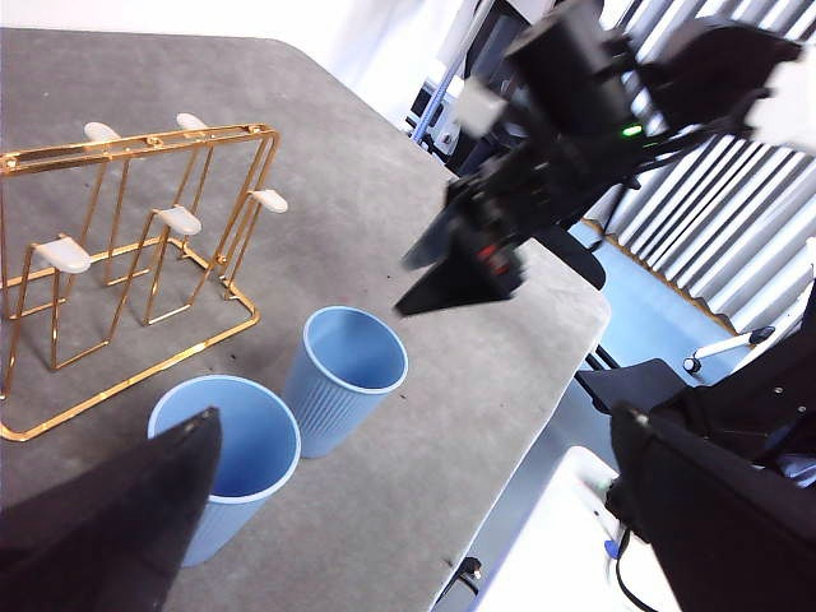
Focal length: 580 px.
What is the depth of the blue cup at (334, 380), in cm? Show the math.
Physical size ≈ 7.2 cm
Endpoints: (300, 345), (367, 414)
Size in pixels = √((367 - 300)² + (414 - 345)²) = 96 px
Distance from the camera = focal length · physical size / size in pixels = 580 · 7.2 / 96 = 43.5 cm
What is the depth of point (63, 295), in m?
0.47
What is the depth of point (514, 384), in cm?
67.7
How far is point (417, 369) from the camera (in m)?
0.61
